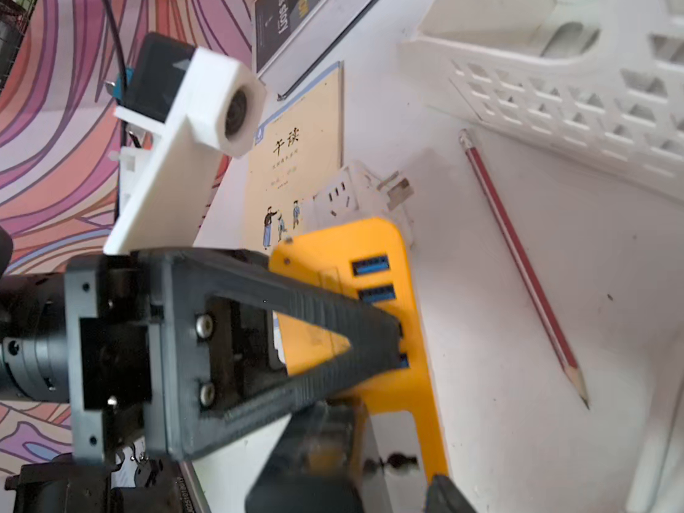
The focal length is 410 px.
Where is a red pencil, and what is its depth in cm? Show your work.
Pixel: (525, 268)
Edge pixels: (462, 130), (588, 405)
Size in the image = √((588 - 462)² + (405 - 130)²) = 302 px
Real size ≈ 18.4 cm
Distance = focal length × real size / size in the image = 410 × 18.4 / 302 = 25.0 cm
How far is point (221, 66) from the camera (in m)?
0.160
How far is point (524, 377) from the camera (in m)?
0.225
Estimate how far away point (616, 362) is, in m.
0.198
